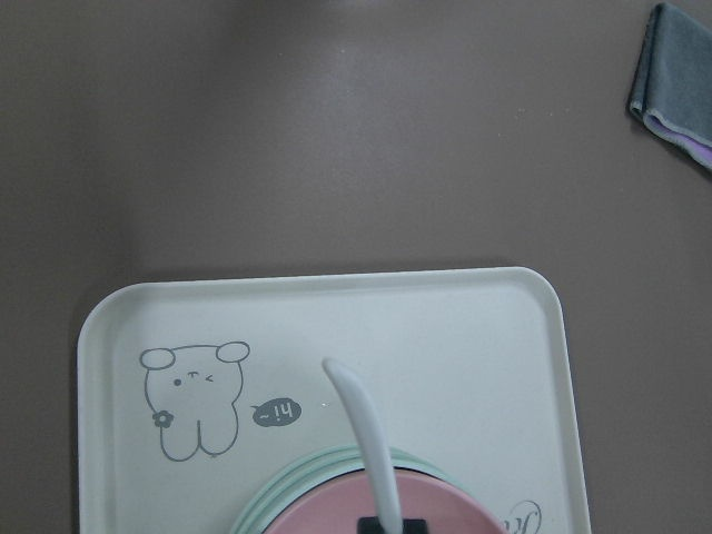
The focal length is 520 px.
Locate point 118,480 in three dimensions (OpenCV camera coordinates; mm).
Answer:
(-127, 112, 275)

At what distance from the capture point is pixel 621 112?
0.434m

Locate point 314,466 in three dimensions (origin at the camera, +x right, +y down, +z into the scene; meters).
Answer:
(-0.023, 0.106, 0.280)

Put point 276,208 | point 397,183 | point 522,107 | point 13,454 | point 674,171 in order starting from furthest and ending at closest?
1. point 674,171
2. point 522,107
3. point 397,183
4. point 276,208
5. point 13,454

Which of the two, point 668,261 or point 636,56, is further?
point 636,56

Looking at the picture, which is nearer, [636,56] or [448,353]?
[448,353]

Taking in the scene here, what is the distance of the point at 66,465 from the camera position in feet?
0.885

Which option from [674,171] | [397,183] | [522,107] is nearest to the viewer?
[397,183]

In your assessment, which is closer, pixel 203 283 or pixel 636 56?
pixel 203 283

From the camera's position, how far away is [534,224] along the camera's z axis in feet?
1.270

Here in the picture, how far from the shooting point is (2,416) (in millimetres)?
265

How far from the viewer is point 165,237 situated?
0.306 metres

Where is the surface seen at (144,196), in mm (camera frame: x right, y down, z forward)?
(-126, -44, 306)

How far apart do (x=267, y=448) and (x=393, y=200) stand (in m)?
0.178

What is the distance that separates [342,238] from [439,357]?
0.102 meters

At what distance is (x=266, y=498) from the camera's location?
273 millimetres

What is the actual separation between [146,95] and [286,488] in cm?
24.4

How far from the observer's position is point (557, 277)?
15.16 inches

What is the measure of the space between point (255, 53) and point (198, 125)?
65mm

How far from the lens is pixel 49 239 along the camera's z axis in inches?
11.29

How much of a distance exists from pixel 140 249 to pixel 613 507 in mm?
361

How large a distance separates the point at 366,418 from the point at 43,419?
176 millimetres

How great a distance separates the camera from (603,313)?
392 mm
